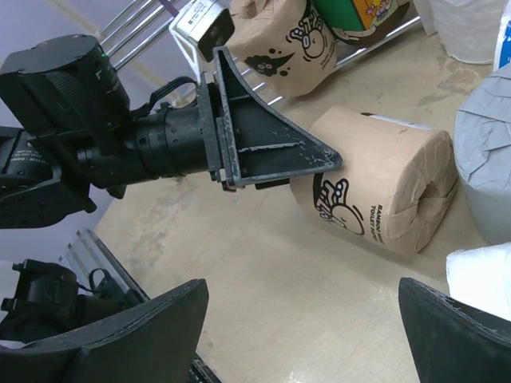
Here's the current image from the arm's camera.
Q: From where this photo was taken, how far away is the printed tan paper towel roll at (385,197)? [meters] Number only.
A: 0.246
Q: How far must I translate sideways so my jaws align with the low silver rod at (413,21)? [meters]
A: 0.135 right
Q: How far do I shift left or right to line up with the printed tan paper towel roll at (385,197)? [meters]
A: 0.060 right
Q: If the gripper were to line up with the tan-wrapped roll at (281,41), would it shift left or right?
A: left
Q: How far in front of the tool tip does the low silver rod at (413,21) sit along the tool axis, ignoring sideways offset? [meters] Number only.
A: 0.358
